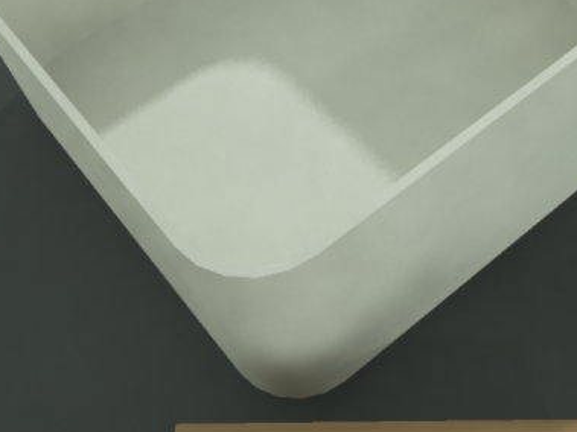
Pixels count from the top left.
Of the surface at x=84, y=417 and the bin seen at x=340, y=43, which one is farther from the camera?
the bin seen at x=340, y=43
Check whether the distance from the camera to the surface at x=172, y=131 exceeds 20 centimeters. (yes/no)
yes
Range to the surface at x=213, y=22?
30.1 centimeters
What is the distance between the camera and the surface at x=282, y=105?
27.6 centimeters
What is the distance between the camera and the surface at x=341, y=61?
28.2 centimeters
